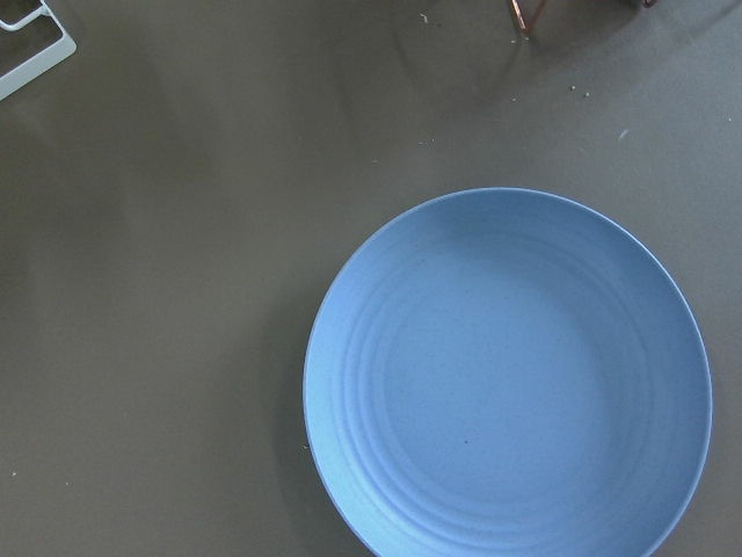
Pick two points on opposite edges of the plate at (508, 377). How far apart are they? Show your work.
Actual size ~ 22.9 cm
Edge pixels: (305, 372), (708, 372)
Apparent size = 708 - 305 = 403 px
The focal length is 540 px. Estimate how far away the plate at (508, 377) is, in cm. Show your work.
Depth = focal length * actual size / apparent size = 540 * 22.9 / 403 = 30.7 cm
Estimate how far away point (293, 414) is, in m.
0.317
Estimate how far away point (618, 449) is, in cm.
31.4
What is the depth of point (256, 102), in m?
0.347
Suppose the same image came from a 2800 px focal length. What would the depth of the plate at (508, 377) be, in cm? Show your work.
Depth = focal length * actual size / apparent size = 2800 * 22.9 / 403 = 159.1 cm
